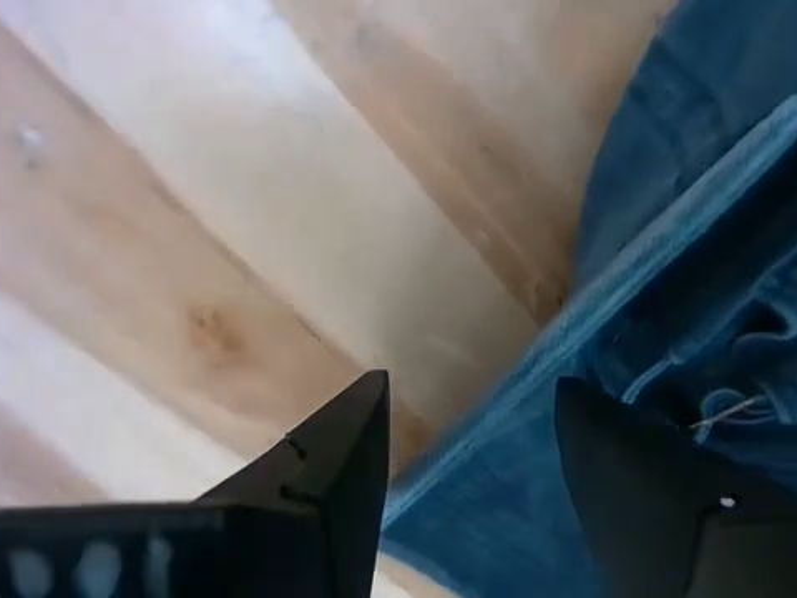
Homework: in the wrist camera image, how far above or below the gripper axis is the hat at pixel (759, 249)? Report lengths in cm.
Looks like 2.6 cm up.
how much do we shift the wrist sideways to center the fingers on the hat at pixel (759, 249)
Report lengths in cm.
About 6.3 cm right.
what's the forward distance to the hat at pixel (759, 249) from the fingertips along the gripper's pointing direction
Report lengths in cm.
Approx. 2.0 cm.
